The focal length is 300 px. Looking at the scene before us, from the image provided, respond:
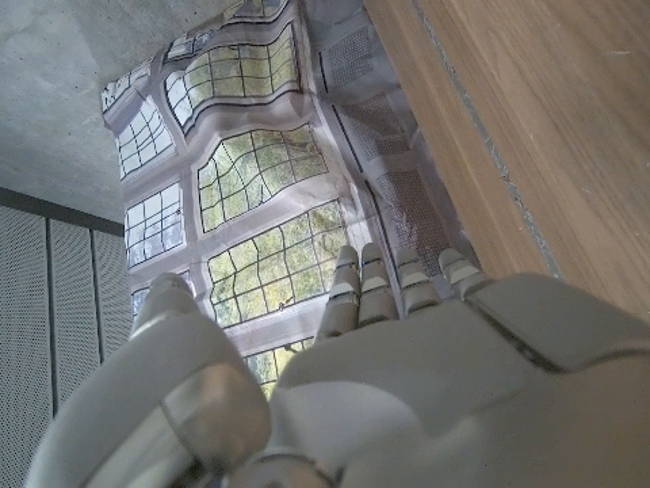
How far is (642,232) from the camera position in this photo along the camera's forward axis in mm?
181

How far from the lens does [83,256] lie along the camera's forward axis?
4.906 ft

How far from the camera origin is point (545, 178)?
0.855 feet

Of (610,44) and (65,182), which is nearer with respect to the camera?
(610,44)

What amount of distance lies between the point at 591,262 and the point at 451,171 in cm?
31.7

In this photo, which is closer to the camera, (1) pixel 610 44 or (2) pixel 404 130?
(1) pixel 610 44

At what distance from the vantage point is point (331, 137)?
2.233 feet

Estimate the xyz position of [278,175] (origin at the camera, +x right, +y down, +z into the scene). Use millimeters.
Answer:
(-99, -133, 641)

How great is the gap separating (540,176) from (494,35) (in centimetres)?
11.7

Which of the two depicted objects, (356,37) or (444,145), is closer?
(444,145)

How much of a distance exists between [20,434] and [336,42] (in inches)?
61.23

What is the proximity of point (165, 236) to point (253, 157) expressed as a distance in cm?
31.6

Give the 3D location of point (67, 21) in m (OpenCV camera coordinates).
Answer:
(-0.711, -0.563, 0.845)

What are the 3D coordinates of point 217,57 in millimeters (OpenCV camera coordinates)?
(-272, -430, 770)

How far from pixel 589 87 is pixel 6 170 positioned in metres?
1.769

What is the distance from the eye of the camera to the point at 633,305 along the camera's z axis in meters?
0.209

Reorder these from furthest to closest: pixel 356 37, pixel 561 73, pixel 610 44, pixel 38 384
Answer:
pixel 38 384 → pixel 356 37 → pixel 561 73 → pixel 610 44

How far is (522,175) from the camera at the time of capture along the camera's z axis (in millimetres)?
297

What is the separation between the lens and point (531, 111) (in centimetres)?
24.7

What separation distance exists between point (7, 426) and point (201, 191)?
1.075 meters

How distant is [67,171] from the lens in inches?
51.43

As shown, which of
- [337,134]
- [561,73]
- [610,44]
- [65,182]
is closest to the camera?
[610,44]

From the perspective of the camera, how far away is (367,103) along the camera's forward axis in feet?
2.294
